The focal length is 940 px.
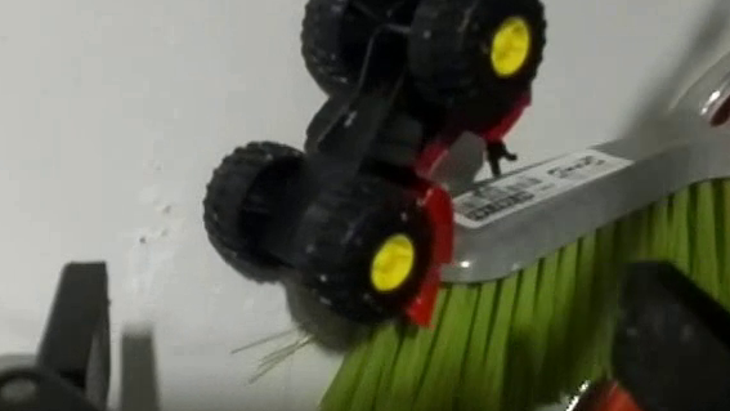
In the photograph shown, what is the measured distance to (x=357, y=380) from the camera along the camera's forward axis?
254mm

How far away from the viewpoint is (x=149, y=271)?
0.229 m

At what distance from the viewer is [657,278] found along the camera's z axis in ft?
0.522

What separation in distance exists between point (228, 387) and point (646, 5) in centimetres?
17.3

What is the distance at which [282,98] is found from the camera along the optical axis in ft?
0.786

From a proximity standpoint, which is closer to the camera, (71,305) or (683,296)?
(71,305)

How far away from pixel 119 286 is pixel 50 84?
0.053m

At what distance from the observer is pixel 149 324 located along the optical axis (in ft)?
0.762

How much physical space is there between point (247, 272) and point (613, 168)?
0.343ft

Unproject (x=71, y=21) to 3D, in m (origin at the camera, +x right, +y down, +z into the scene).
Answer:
(-0.066, -0.041, 0.203)

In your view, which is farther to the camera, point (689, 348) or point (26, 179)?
point (26, 179)

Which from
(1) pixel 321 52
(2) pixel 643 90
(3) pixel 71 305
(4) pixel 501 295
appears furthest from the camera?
(2) pixel 643 90

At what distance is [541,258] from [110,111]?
11.4cm

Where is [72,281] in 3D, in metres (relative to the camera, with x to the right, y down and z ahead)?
(-0.045, 0.012, 0.140)

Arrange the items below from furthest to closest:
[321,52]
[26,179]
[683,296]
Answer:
[321,52] > [26,179] > [683,296]

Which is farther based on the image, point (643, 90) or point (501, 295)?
point (643, 90)

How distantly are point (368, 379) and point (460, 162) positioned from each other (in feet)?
0.221

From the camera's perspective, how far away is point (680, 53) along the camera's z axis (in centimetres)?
32.1

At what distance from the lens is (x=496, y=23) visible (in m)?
0.201

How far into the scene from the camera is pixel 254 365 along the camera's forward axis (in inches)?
9.96

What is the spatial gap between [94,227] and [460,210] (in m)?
0.096

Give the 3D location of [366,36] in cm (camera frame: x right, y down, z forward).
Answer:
(0.0, -4.0, 22.8)

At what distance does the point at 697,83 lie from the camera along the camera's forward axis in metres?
0.323
